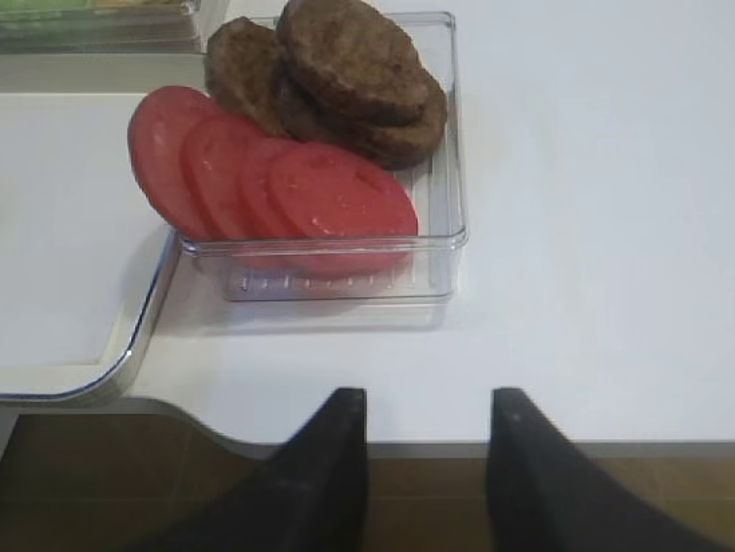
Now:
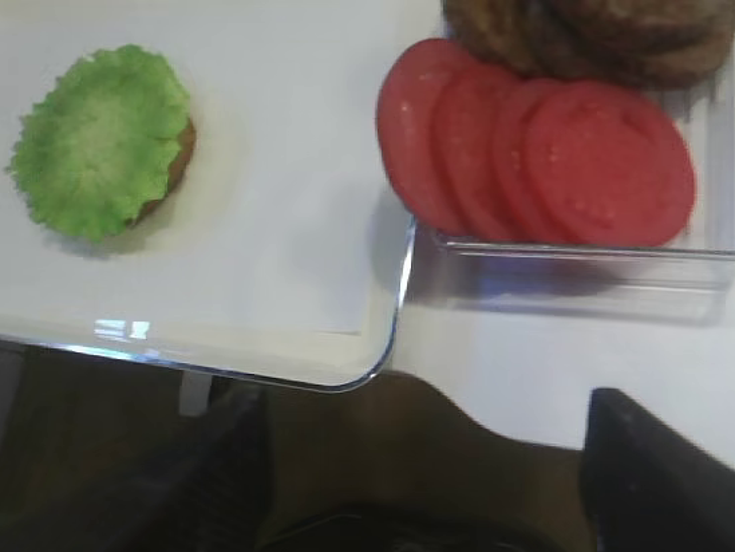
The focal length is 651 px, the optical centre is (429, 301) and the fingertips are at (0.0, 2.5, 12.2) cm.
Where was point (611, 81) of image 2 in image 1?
[348, 148]
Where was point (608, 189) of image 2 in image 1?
[343, 217]
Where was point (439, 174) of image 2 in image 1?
[188, 185]
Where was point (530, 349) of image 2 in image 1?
[277, 362]
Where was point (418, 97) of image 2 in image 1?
[171, 125]
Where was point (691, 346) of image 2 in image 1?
[420, 346]
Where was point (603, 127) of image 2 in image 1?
[340, 177]
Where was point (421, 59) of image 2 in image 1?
[176, 98]
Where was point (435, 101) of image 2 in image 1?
[188, 131]
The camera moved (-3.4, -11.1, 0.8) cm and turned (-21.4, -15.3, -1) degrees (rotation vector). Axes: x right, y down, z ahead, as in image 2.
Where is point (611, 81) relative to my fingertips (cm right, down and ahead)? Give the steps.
In image 1: (348, 148)
Lens distortion: small
Corrected for the turn = (348, 148) rotated by (21.4, 15.3, 1) degrees = (532, -151)
Shift in y = -151 − 81 = -232 px
Pixels from centre = -151 − 301 = -452 px
Depth = (focal length × move down − pixels from centre × move ahead) ÷ shift = (651 × (-11.1) − (-452) × 0.8) ÷ (-232) = (-7226.1 − (-361.6)) ÷ (-232) = -6864.5 ÷ (-232) = 29.6 cm
Right of the camera = (x − centre x) × depth ÷ focal length = (611 − 429) × 29.6 ÷ 651 = 8.3 cm
Down from the camera = (y − centre y) × depth ÷ focal length = (81 − 301) × 29.6 ÷ 651 = -10.0 cm
From the fingertips = (right, down, depth) − fingertips = (8.3, -10.0, 29.6) − (0.0, 2.5, 12.2) = (8.3, -12.5, 17.4) cm
Between the fingers? no
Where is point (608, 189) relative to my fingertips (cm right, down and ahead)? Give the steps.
In image 1: (343, 217)
Lens distortion: small
Corrected for the turn = (343, 217) rotated by (21.4, 15.3, 1) degrees = (524, -58)
Shift in y = -58 − 189 = -247 px
Pixels from centre = -58 − 301 = -359 px
Depth = (focal length × move down − pixels from centre × move ahead) ÷ shift = (651 × (-11.1) − (-359) × 0.8) ÷ (-247) = (-7226.1 − (-287.2)) ÷ (-247) = -6938.9 ÷ (-247) = 28.1 cm
Right of the camera = (x − centre x) × depth ÷ focal length = (608 − 429) × 28.1 ÷ 651 = 7.7 cm
Down from the camera = (y − centre y) × depth ÷ focal length = (189 − 301) × 28.1 ÷ 651 = -4.8 cm
From the fingertips = (right, down, depth) − fingertips = (7.7, -4.8, 28.1) − (0.0, 2.5, 12.2) = (7.7, -7.3, 15.9) cm
Between the fingers? no
